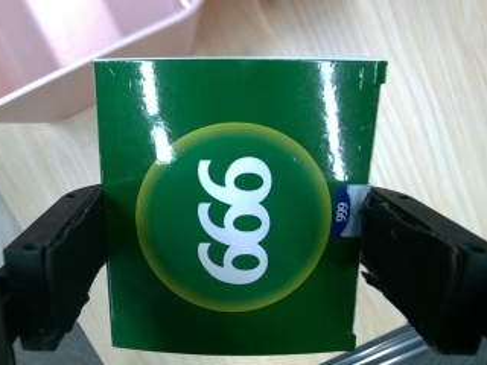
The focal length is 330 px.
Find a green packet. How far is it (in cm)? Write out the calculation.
Location: (236, 136)
Opposite edges: (104, 206), (356, 206)
Size in the image = 356 - 104 = 252 px
Actual size ≈ 6.9 cm
Depth = focal length * actual size / size in the image = 330 * 6.9 / 252 = 9.0 cm
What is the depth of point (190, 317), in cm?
9.6
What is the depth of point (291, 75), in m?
0.082
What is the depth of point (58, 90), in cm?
17.4
